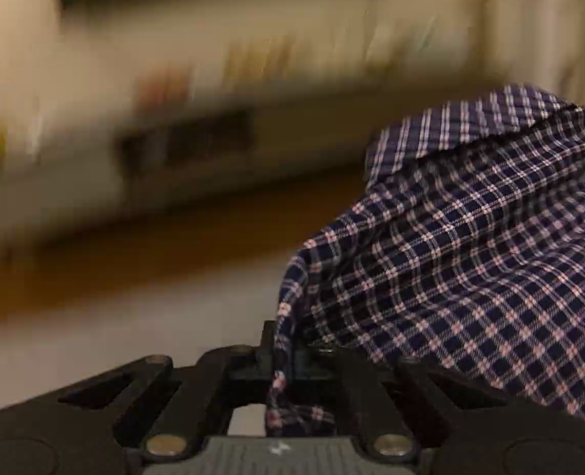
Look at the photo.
From the lens, the spot at pixel [421, 37] is about 1.54 m away.
Seen from the camera, the spot at pixel [231, 49] lies at a depth of 1.43 m.
Between the spot at pixel [421, 37] and the spot at pixel [153, 45], the distance is 1.16 m.
The distance between the lens and the spot at pixel [522, 12] is 1.27 m.
The z-distance from the camera to the spot at pixel [153, 45] is 1.34 m.
The depth of the spot at pixel [302, 1] is 1.38 m.
The spot at pixel [207, 4] appears at a camera distance of 1.30 m.
The spot at pixel [231, 182] lies at roughly 1.46 m from the camera.
